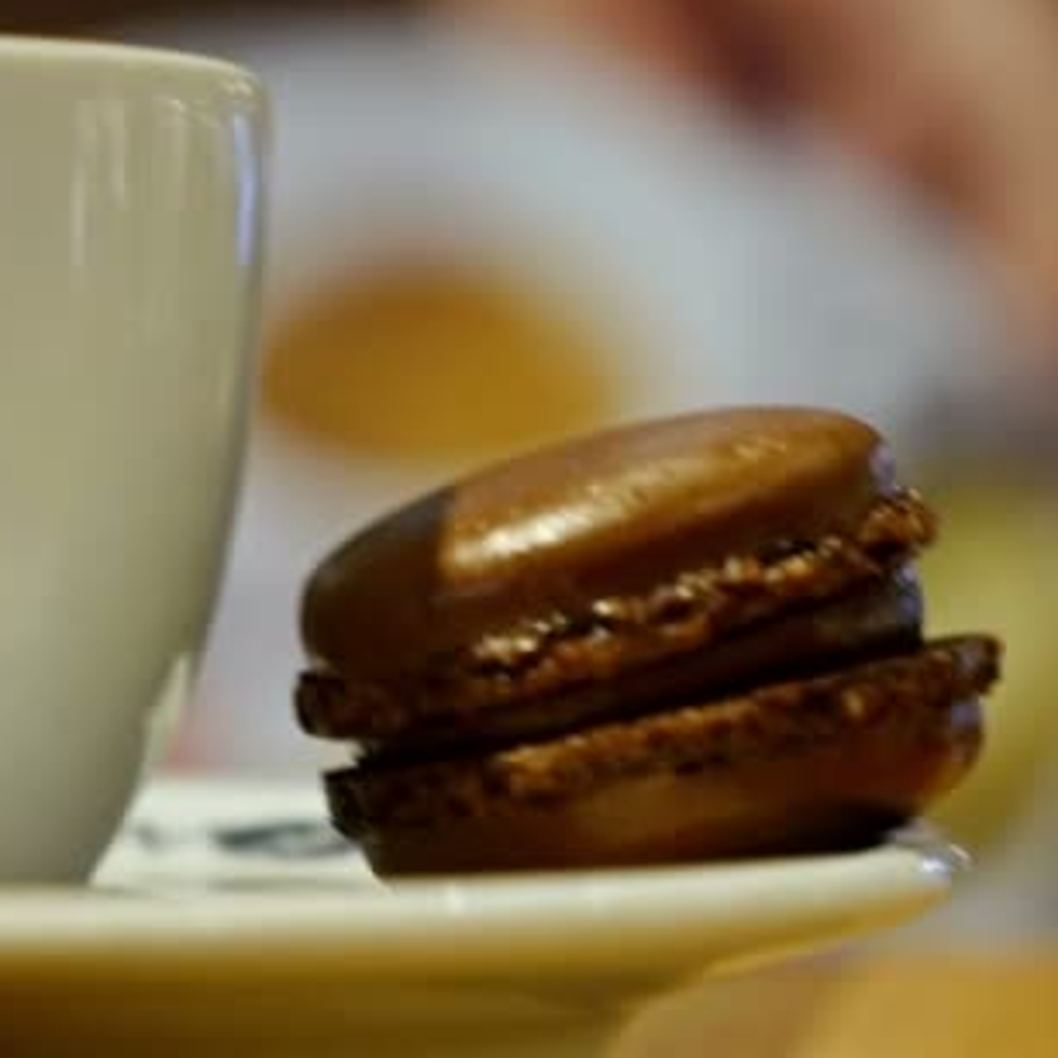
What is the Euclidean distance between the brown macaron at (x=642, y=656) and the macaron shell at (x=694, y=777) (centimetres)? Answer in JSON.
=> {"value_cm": 0.8}
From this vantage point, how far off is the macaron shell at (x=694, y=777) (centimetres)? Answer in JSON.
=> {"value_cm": 27.2}
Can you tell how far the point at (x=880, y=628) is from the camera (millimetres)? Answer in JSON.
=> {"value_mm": 286}
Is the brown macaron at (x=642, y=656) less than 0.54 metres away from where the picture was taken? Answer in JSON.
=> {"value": true}
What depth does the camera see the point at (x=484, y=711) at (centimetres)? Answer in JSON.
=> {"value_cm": 27.9}
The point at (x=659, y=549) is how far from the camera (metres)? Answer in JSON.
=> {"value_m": 0.276}
